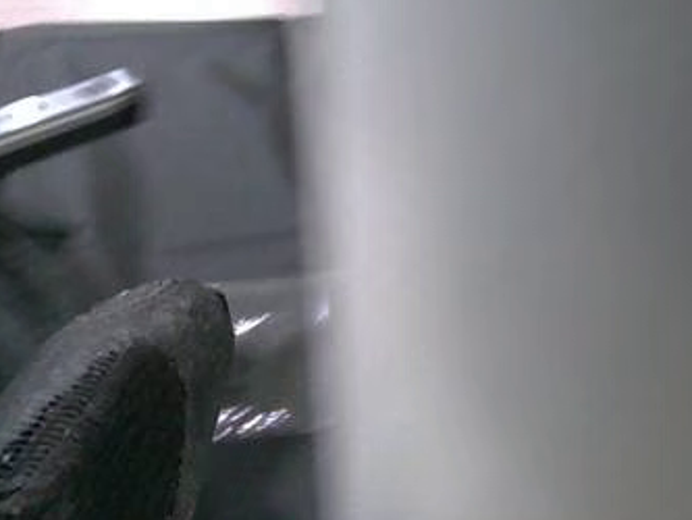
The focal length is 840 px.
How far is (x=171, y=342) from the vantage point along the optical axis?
3.29 inches

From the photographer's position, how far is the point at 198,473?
0.085 meters

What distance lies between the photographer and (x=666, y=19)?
38mm

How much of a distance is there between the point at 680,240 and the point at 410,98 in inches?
0.64

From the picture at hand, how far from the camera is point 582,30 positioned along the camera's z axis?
1.53 inches

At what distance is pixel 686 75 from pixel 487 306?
18 millimetres

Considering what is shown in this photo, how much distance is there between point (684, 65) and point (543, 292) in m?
0.015

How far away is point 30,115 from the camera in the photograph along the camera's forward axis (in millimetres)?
175

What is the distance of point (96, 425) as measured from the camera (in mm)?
70

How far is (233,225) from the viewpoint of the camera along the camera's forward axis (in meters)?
0.333

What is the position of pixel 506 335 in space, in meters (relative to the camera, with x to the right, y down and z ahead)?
(0.010, 0.005, 0.050)

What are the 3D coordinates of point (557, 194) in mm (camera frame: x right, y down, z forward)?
(11, -3, 43)

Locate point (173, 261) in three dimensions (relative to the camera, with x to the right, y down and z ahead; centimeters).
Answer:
(-6.2, 0.0, 31.7)

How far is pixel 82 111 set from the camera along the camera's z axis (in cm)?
18.0

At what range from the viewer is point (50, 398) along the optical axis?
2.82 inches
